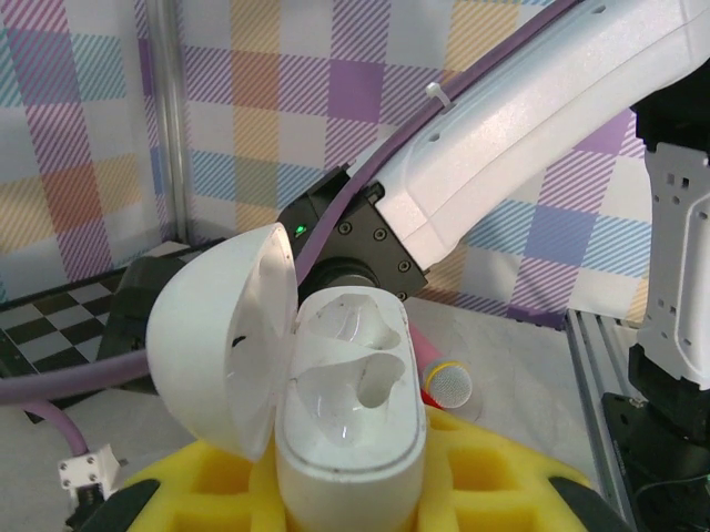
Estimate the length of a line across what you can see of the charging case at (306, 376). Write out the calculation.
Real span ≈ 4.3 cm
Opposite edges: (184, 268), (422, 479)
Span in the image = √((422 − 184)² + (479 − 268)²) = 318 px
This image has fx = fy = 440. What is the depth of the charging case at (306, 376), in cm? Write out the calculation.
Distance from the camera = focal length × real span ÷ span in the image = 440 × 4.3 ÷ 318 = 5.9 cm
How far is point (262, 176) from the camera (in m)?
0.799
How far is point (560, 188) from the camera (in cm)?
65.0
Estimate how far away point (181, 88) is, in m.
0.769
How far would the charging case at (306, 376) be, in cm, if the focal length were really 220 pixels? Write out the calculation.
Distance from the camera = focal length × real span ÷ span in the image = 220 × 4.3 ÷ 318 = 3.0 cm
